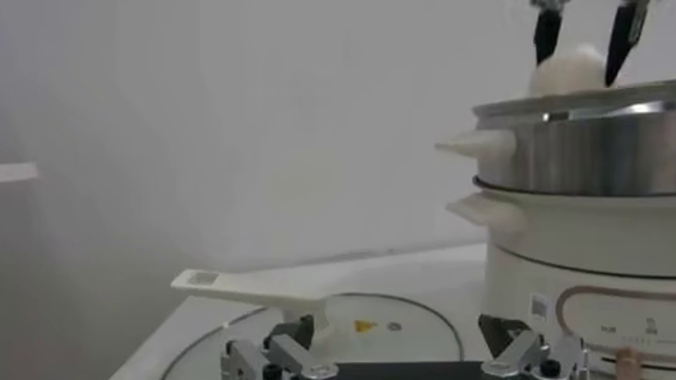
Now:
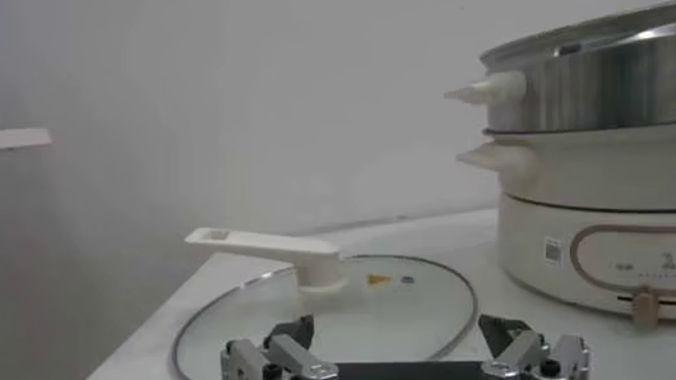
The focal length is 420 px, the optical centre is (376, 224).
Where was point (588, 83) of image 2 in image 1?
[575, 150]
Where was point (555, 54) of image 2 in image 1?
[544, 118]
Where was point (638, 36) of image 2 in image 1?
[623, 110]
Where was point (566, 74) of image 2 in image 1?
[555, 139]
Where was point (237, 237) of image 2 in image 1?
[224, 281]
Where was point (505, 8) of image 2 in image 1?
[496, 51]
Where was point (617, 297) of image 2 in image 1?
[602, 358]
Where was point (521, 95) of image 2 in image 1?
[510, 153]
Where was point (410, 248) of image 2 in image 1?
[397, 286]
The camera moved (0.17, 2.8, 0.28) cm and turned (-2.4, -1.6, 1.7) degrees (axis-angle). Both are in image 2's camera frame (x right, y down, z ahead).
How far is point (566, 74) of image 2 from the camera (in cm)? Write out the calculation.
In image 1: (555, 139)
Lens distortion: small
Without the rotation = (555, 139) rotated by (2.4, 1.6, -1.7) degrees = (568, 114)
Parallax in y = 114 − 74 = 40 px
Pixels from centre = 114 − 224 = -110 px
Depth = (focal length × move down − pixels from centre × move ahead) ÷ parallax = (420 × 2.8 − (-110) × 0.28) ÷ 40 = (1176 − (-30.8)) ÷ 40 = 1206.8 ÷ 40 = 30.2 cm
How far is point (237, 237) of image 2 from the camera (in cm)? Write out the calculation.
In image 1: (224, 281)
Lens distortion: small
Without the rotation = (224, 281) rotated by (2.4, 1.6, -1.7) degrees = (239, 267)
Parallax in y = 267 − 237 = 30 px
Pixels from centre = 267 − 224 = 43 px
Depth = (focal length × move down − pixels from centre × move ahead) ÷ parallax = (420 × 2.8 − 43 × 0.28) ÷ 30 = (1176 − 12.04) ÷ 30 = 1163.96 ÷ 30 = 38.8 cm
